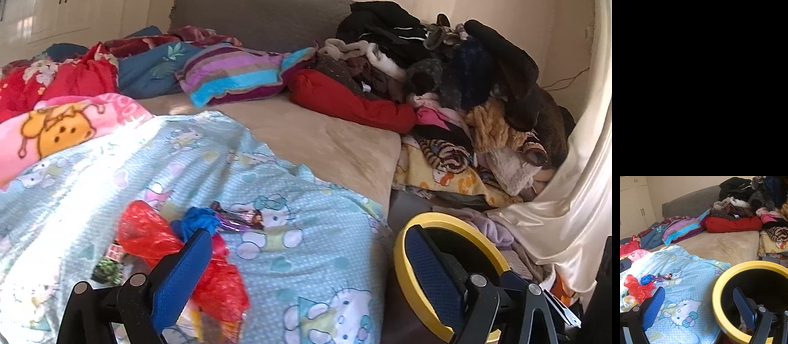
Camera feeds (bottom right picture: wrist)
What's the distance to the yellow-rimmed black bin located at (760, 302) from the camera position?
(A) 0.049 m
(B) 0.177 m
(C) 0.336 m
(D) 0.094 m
(C) 0.336 m
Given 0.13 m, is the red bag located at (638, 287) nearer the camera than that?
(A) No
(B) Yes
(A) No
